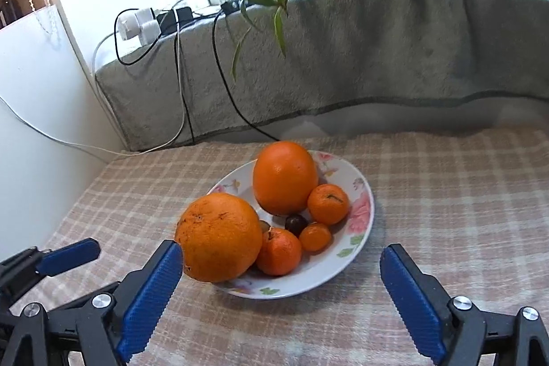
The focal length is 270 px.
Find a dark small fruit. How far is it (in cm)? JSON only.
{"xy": [296, 222], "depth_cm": 24.4}
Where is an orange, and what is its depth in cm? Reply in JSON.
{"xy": [219, 236], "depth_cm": 18.5}
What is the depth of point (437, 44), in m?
0.25
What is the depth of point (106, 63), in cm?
48.2
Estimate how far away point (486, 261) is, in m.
0.17
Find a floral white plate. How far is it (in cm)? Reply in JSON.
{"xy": [318, 268], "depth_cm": 20.4}
